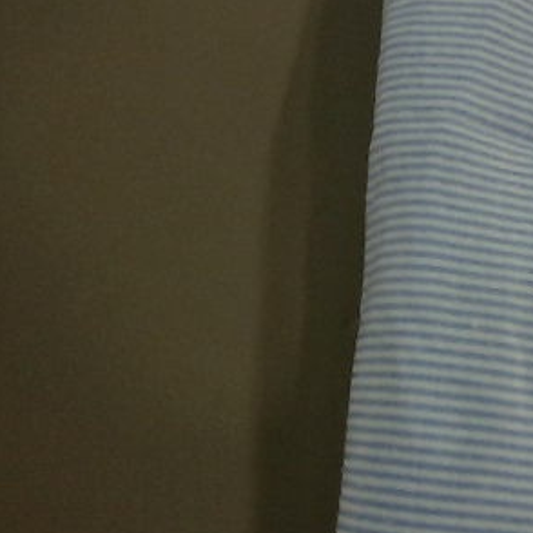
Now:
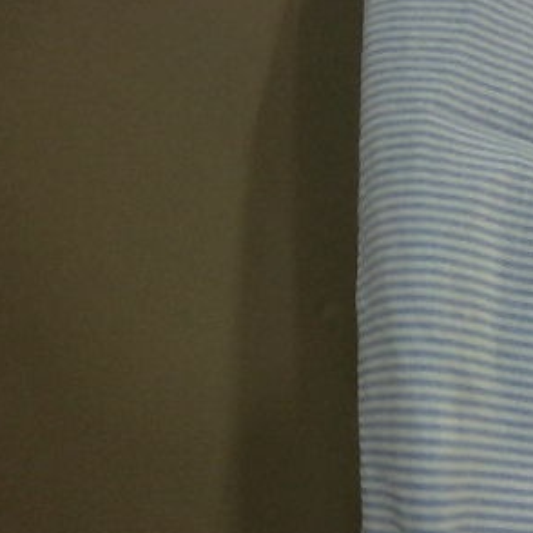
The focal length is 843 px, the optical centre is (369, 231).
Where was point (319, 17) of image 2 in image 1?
[342, 26]
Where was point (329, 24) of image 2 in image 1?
[351, 33]
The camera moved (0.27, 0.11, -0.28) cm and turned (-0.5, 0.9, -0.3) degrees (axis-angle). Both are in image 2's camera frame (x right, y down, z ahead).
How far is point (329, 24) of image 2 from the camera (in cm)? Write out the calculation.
In image 1: (351, 33)
Lens distortion: small
Without the rotation = (351, 33) rotated by (0.5, -0.9, 0.3) degrees = (339, 25)
Disparity in x = 339 − 329 = 10 px
Pixels from centre = 339 − 369 = -30 px
Depth = (focal length × move right − pixels from centre × move ahead) ÷ disparity = (843 × 0.27 − (-30) × (-0.28)) ÷ 10 = (227.61 − 8.4) ÷ 10 = 219.21 ÷ 10 = 21.9 cm
